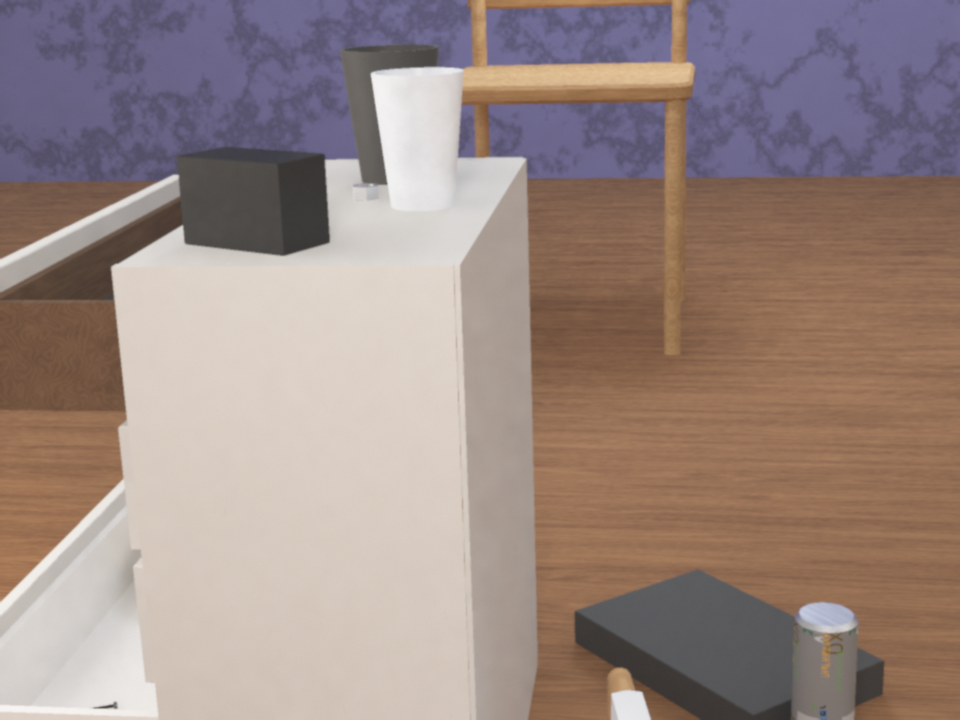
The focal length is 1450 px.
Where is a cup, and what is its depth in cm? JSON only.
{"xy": [419, 134], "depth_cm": 104.3}
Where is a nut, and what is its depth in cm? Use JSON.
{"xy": [365, 191], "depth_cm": 111.3}
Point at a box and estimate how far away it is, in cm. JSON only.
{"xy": [707, 648], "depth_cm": 138.6}
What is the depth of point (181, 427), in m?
0.932
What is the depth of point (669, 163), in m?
2.397
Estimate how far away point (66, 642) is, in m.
1.242
